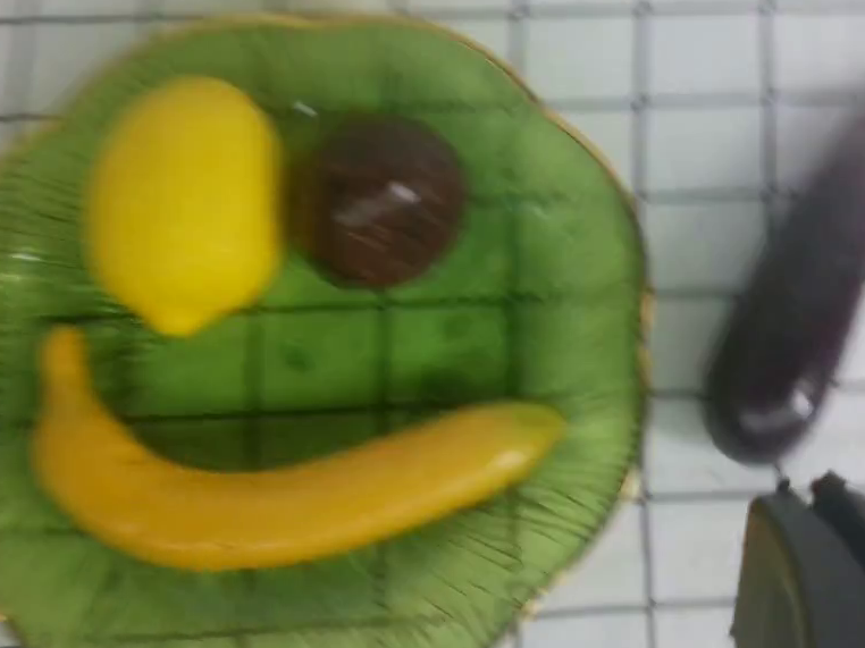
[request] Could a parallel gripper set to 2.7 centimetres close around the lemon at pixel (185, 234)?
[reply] no
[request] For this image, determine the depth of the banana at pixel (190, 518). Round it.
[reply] 32 centimetres
